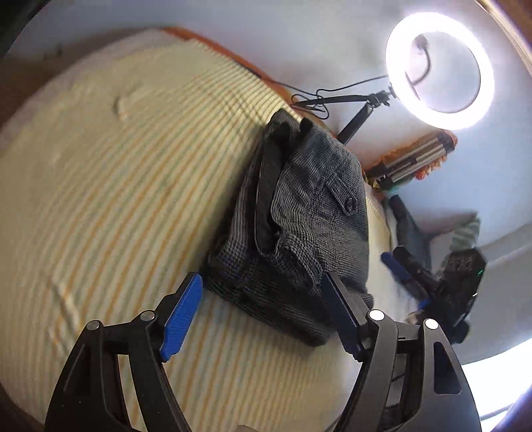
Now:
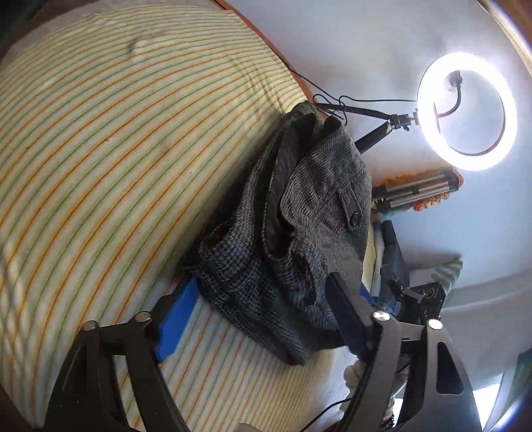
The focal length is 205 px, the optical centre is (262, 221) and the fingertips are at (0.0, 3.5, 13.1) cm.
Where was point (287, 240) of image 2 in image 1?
[275, 239]
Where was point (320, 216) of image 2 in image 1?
[313, 210]
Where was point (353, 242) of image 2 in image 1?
[354, 226]
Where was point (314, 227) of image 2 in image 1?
[308, 221]
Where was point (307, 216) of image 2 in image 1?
[300, 213]
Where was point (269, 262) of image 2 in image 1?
[264, 259]
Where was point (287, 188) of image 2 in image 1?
[275, 194]
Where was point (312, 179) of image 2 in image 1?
[298, 180]
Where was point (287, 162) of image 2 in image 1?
[271, 172]
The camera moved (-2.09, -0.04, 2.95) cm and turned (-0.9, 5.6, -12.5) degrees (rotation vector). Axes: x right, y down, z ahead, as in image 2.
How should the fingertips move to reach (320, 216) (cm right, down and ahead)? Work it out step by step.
Match in image 1: (313, 210)
Lens distortion: small
With the camera's turn undone = (313, 210) rotated by (0.9, -5.6, 12.5) degrees = (294, 216)
Disparity in x = 294 − 320 = -26 px
Pixels from centre = 294 − 262 = 32 px
Depth = (focal length × move right − pixels from centre × move ahead) ÷ disparity = (205 × (-2.09) − 32 × 2.95) ÷ (-26) = (-428.45 − 94.4) ÷ (-26) = -522.85 ÷ (-26) = 20.1 cm
Right of the camera = (x − centre x) × depth ÷ focal length = (320 − 262) × 20.1 ÷ 205 = 5.7 cm
Down from the camera = (y − centre y) × depth ÷ focal length = (216 − 221) × 20.1 ÷ 205 = -0.5 cm
From the fingertips = (right, down, depth) − fingertips = (5.7, -0.5, 20.1) − (0.0, 3.5, 13.1) = (5.7, -4.0, 7.0) cm
Between the fingers? no
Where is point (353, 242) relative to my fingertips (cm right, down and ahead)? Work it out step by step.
Match in image 1: (354, 226)
Lens distortion: small
With the camera's turn undone = (354, 226) rotated by (0.9, -5.6, 12.5) degrees = (328, 240)
Disparity in x = 328 − 353 = -25 px
Pixels from centre = 328 − 262 = 66 px
Depth = (focal length × move right − pixels from centre × move ahead) ÷ disparity = (205 × (-2.09) − 66 × 2.95) ÷ (-25) = (-428.45 − 194.7) ÷ (-25) = -623.15 ÷ (-25) = 24.9 cm
Right of the camera ≈ 12.0 cm
Down from the camera ≈ 2.8 cm
From the fingertips = (right, down, depth) − fingertips = (12.0, 2.8, 24.9) − (0.0, 3.5, 13.1) = (12.0, -0.7, 11.8) cm
Between the fingers? no
